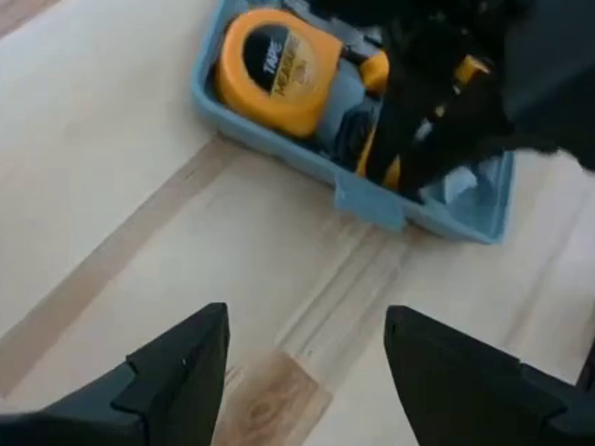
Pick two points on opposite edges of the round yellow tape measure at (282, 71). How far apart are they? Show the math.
Actual size ≈ 5.6 cm
Opposite edges: (221, 51), (330, 87)
Apparent size = √((330 − 221)² + (87 − 51)²) = 115 px
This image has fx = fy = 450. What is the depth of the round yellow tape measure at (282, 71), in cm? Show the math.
Distance = focal length × actual size / apparent size = 450 × 5.6 / 115 = 21.9 cm
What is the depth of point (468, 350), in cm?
7.9
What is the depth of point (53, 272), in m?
0.19
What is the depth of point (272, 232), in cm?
23.7
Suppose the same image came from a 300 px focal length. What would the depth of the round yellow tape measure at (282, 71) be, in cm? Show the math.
Distance = focal length × actual size / apparent size = 300 × 5.6 / 115 = 14.6 cm
